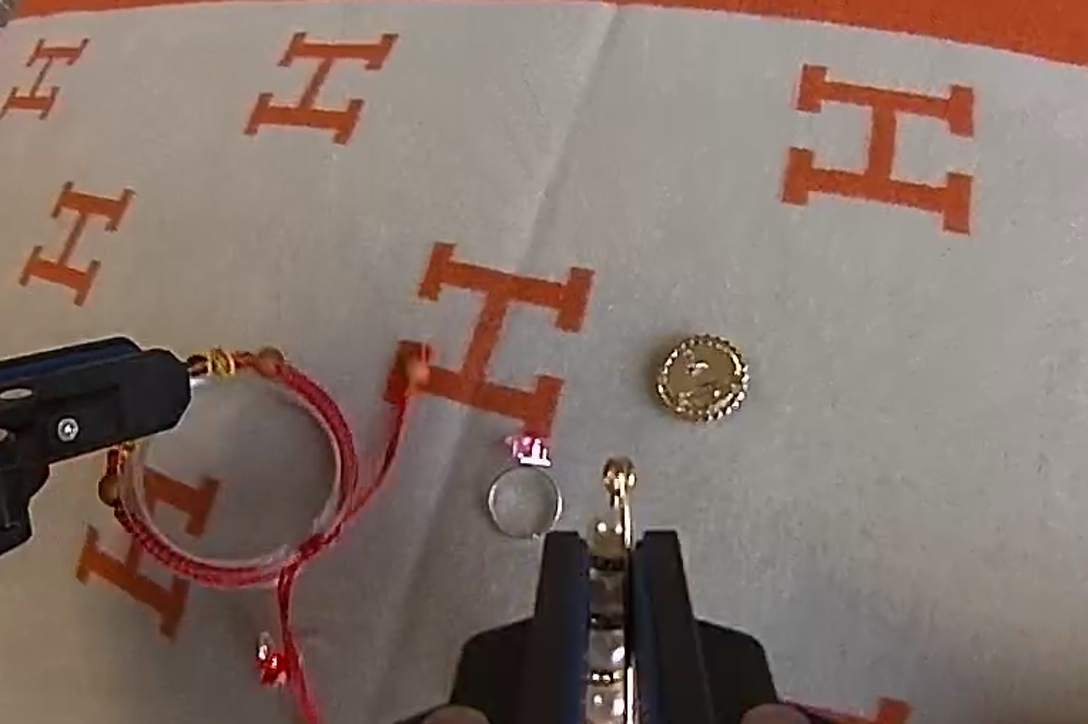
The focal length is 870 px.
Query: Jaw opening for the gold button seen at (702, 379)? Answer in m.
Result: about 0.020m
